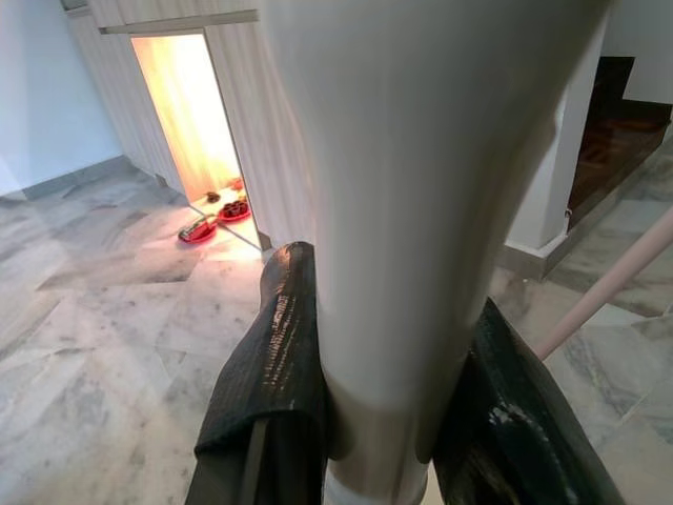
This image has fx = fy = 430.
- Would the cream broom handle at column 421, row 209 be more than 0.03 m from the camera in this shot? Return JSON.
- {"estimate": true}
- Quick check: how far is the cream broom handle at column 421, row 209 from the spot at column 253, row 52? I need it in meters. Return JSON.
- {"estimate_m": 1.109}
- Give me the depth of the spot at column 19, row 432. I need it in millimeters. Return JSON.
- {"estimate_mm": 1028}
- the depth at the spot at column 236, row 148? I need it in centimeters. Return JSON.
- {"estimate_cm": 134.8}
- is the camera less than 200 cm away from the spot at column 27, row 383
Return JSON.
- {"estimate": true}
